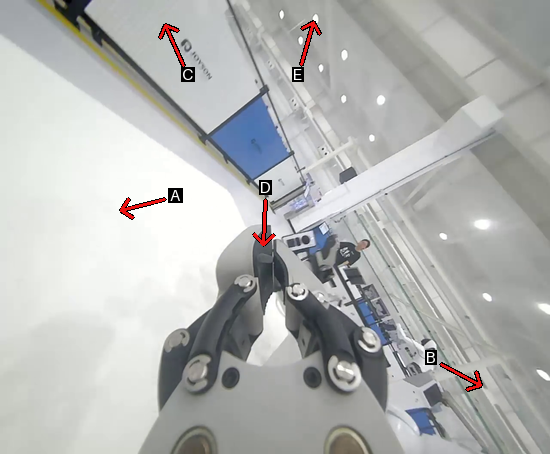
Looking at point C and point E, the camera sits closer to point C.
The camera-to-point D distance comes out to 11 cm.
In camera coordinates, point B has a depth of 349 cm.
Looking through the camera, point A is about 28 cm away.
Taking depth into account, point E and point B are 759 cm apart.
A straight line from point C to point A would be 150 cm long.
